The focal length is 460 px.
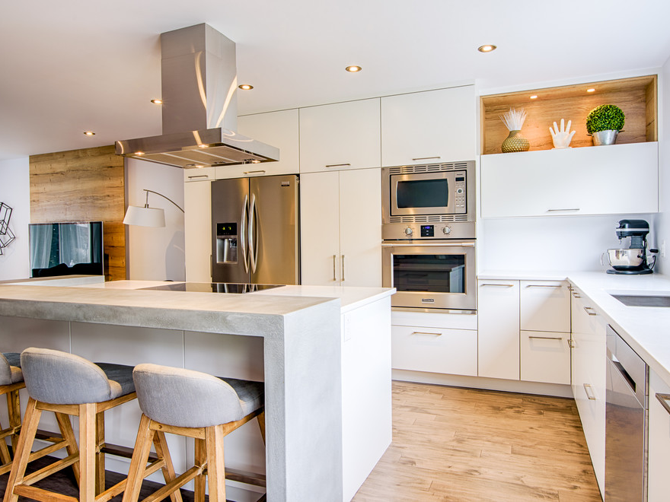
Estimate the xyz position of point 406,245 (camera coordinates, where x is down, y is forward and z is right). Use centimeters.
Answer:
(-4, 356, 56)

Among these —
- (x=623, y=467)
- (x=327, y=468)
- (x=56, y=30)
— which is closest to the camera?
(x=623, y=467)

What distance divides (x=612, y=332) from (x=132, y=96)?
3.70 metres

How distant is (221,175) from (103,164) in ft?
7.78

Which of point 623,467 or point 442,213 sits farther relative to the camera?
point 442,213

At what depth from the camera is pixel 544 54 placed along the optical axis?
9.47 feet

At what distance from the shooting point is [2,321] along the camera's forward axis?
245 cm

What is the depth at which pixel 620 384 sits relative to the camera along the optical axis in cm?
144

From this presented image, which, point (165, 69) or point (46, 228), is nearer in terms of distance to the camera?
point (165, 69)

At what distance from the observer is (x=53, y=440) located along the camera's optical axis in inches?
92.0

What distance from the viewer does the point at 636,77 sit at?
10.4 ft

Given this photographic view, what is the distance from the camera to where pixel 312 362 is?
1.60m

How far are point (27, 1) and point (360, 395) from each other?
2464 millimetres

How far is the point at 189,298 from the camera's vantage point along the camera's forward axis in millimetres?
1868

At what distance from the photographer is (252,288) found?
7.99 ft

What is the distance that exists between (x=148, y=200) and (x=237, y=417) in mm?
4631

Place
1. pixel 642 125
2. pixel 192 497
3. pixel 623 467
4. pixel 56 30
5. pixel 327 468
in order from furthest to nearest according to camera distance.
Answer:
pixel 642 125 → pixel 56 30 → pixel 192 497 → pixel 327 468 → pixel 623 467

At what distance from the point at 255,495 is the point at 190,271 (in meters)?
2.80

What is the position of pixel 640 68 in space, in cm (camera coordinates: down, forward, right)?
(-127, 313, 213)

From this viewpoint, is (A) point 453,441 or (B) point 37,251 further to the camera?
(B) point 37,251

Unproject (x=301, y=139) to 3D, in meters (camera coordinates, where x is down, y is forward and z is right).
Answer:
(-0.95, 3.91, -0.29)

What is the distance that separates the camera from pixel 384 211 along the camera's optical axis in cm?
364

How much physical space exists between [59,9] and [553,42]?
8.93ft
